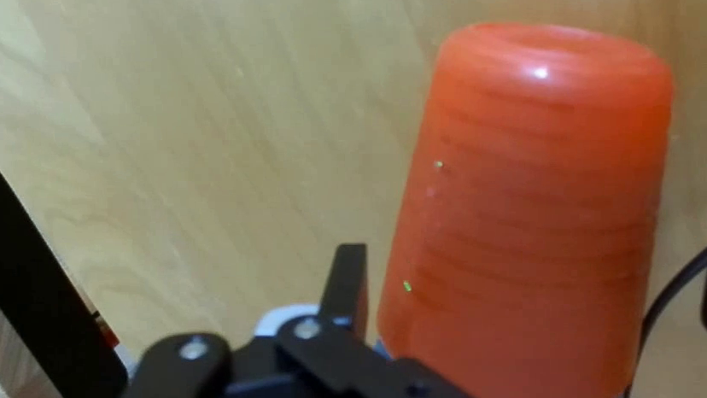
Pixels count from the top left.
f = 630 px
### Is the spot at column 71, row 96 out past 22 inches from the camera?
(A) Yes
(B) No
(B)

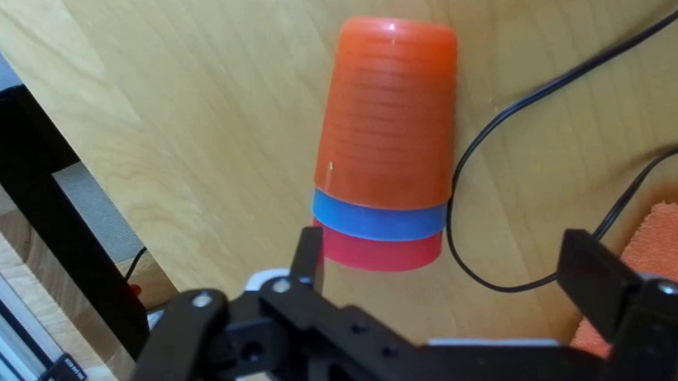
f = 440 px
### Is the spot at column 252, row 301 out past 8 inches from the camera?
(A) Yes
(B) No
(B)

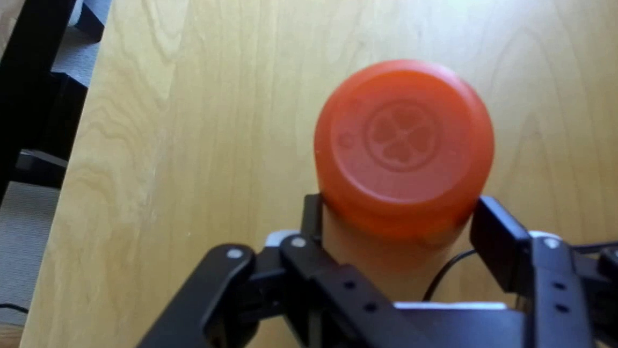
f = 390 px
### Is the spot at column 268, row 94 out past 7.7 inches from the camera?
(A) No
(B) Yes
(B)

